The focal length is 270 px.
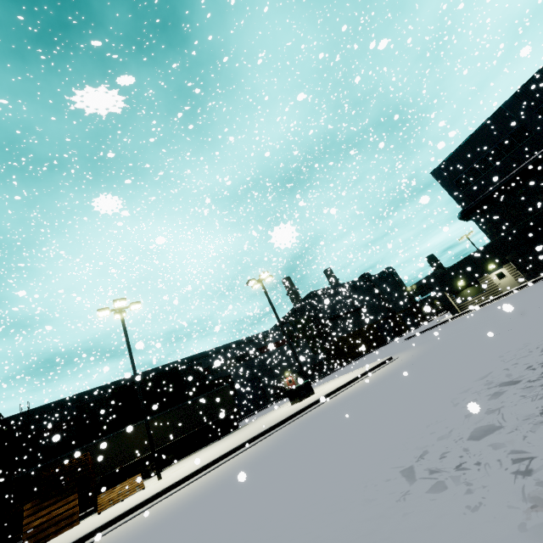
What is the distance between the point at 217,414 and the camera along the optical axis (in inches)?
946

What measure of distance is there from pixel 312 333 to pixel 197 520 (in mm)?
47825

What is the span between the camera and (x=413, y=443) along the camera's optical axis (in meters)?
4.23

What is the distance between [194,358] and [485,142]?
44001mm

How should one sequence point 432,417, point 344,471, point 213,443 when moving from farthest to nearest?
point 213,443, point 432,417, point 344,471

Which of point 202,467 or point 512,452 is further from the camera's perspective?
point 202,467

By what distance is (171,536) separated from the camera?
17.9ft

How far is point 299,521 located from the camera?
3600 mm

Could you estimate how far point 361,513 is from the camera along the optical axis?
3.07m

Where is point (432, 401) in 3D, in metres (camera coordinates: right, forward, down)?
(3.44, 5.80, 2.78)

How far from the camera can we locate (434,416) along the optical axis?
492 cm

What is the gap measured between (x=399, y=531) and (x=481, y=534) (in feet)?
2.43

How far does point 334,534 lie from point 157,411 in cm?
2817

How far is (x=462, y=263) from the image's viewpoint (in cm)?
3050

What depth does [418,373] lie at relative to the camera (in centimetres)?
955

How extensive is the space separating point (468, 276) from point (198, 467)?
106 ft

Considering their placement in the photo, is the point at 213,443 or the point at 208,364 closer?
the point at 213,443

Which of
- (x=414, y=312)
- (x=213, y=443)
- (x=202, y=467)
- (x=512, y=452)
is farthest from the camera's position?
(x=414, y=312)

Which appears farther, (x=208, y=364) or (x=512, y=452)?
(x=208, y=364)

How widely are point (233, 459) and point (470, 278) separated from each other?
31.2 metres

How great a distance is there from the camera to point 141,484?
1322 cm

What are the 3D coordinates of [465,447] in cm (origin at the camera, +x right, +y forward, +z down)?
(242, 339, 220)

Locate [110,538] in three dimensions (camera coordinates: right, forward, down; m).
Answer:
(-4.67, 7.88, 7.74)
